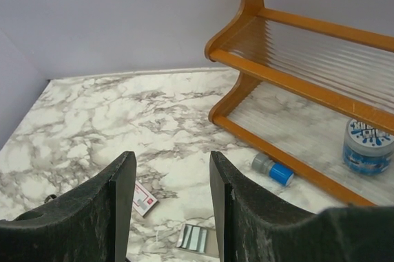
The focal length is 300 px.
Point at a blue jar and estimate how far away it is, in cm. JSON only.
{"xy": [368, 146], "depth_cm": 39.4}
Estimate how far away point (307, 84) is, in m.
0.399
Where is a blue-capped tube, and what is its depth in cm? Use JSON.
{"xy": [273, 171], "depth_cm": 48.2}
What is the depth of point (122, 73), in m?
0.841
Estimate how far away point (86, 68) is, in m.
0.880
